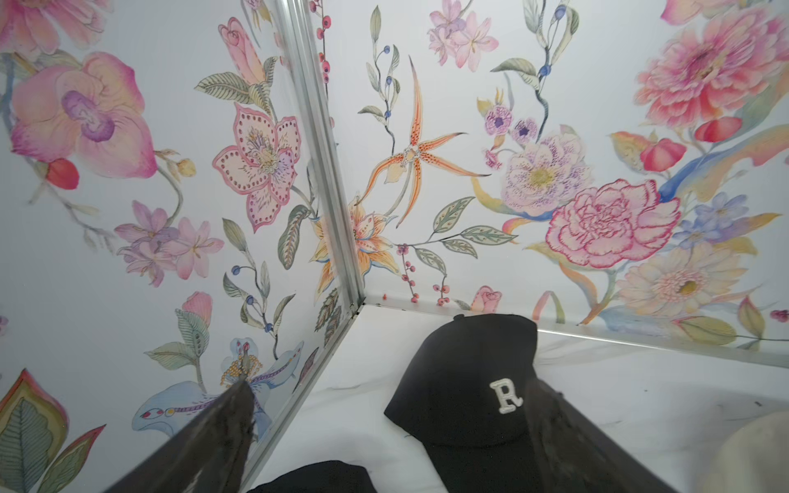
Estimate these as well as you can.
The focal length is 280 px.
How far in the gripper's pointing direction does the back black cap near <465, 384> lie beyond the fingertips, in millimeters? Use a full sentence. The remaining forward travel before the fingers are even with the back black cap near <465, 384> is 153 mm.
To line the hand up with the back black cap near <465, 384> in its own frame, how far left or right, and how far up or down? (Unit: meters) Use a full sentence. The in-plane displacement from the gripper axis to the back black cap near <465, 384> amounts to 0.086 m to the right and 0.196 m down.
